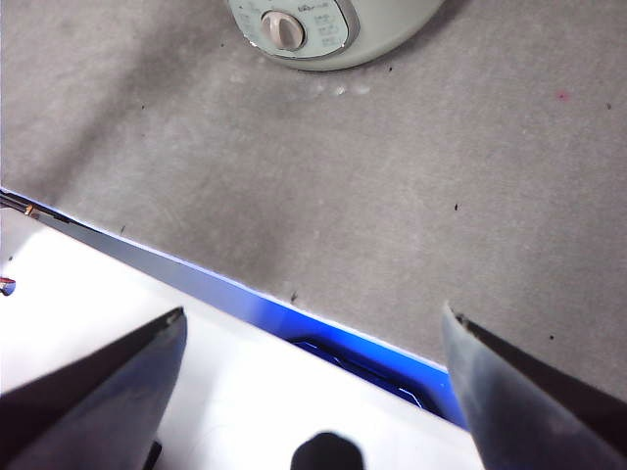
Q1. How far left or right of the fingertips is the knob at (x=281, y=28) in centimetres? Tell me briefly.
A1. Just about 3.4 centimeters left.

Q2. How far do you have to raise or lower the gripper, in its own frame, to point straight at the knob at (x=281, y=28) in centimetres? Tell me briefly.
A2. Roughly 9.8 centimeters up.

